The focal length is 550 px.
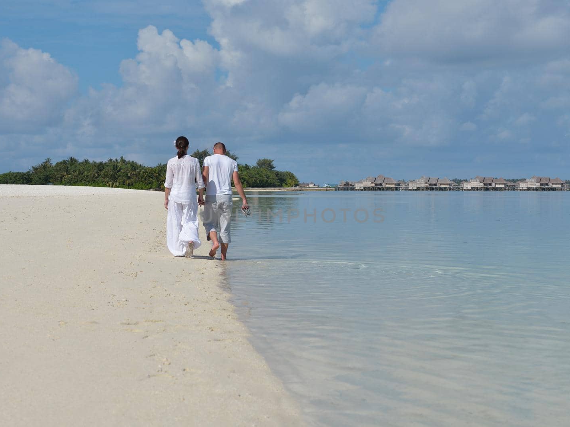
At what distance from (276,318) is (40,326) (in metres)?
2.34

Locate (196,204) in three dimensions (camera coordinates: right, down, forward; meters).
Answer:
(-1.54, -0.16, 9.66)

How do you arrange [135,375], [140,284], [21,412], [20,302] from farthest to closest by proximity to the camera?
[140,284] → [20,302] → [135,375] → [21,412]

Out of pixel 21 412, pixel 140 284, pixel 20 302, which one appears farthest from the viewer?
pixel 140 284

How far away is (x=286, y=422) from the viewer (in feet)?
10.9

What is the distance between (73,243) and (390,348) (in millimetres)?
8191

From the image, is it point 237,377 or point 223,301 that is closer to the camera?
point 237,377

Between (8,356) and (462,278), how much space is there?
7094 mm

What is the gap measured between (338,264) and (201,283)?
3541mm

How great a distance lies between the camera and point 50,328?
189 inches

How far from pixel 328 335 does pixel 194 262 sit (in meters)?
4.71

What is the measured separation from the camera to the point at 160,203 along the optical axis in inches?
1508

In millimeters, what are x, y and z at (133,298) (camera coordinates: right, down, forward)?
(-1716, 967, 6307)

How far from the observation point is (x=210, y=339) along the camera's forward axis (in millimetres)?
4894

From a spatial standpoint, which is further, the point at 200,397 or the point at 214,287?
the point at 214,287

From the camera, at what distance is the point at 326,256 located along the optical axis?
11.9 m

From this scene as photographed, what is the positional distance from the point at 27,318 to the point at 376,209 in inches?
1445

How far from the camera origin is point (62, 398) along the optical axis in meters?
3.36

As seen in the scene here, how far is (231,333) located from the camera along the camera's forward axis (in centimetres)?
520

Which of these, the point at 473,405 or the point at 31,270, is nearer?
the point at 473,405

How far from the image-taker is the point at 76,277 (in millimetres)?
7372

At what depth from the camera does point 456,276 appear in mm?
9284

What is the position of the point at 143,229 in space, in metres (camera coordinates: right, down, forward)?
(-4.19, 0.47, 16.43)
